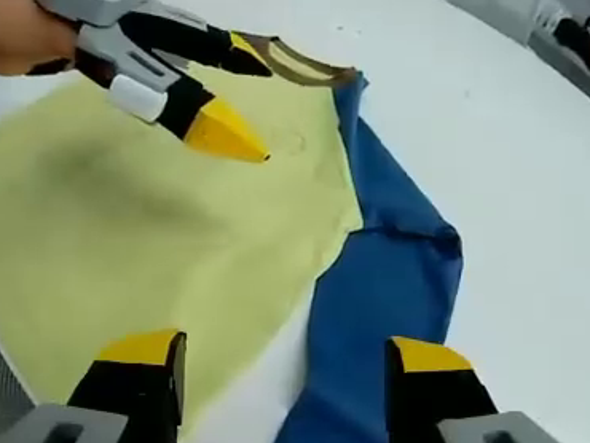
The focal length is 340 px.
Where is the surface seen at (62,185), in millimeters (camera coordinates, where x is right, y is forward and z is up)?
(-196, 236, 26)

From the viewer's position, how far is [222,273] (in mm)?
226

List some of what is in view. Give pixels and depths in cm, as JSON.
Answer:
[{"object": "blue sleeve", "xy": [381, 290], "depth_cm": 24.2}, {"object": "collar", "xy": [306, 72], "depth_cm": 37.4}]

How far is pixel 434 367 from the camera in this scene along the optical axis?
90mm

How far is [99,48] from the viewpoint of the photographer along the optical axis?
143 mm

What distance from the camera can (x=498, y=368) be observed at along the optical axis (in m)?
0.218

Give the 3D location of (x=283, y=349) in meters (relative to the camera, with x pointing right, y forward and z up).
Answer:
(-0.007, 0.207, -0.083)

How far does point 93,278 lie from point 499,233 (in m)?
0.360

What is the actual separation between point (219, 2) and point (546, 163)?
59.0cm

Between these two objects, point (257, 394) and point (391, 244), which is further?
point (391, 244)

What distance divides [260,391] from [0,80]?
483 millimetres

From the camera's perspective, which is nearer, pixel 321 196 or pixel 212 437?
pixel 212 437

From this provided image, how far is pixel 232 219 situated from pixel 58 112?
0.761ft

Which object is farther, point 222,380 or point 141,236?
point 141,236

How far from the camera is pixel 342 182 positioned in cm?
28.1

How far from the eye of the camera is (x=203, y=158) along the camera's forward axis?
10.94 inches

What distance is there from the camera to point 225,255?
0.765 ft

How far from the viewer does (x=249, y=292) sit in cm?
22.2
